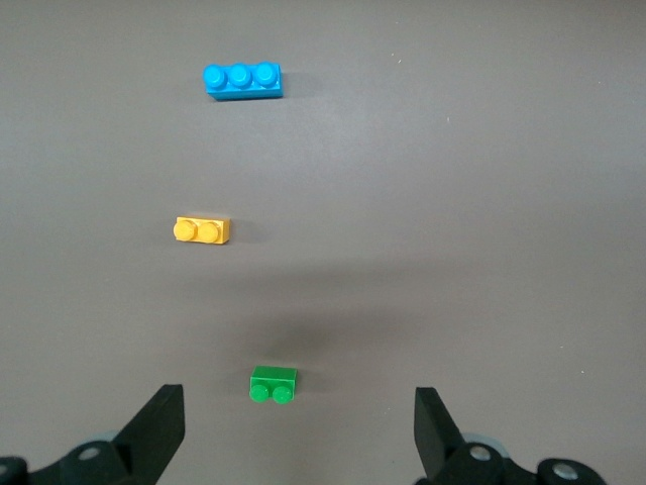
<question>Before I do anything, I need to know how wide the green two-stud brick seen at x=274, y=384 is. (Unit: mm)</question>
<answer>roughly 47 mm</answer>
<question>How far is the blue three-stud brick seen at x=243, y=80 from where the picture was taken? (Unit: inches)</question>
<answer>roughly 18.9 in</answer>
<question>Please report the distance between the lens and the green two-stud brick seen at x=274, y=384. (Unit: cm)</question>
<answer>roughly 55.8 cm</answer>
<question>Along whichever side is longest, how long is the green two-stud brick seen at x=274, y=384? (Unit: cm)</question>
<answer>roughly 6.7 cm</answer>
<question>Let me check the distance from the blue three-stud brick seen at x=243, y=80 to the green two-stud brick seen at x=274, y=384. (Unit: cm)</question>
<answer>roughly 41.0 cm</answer>
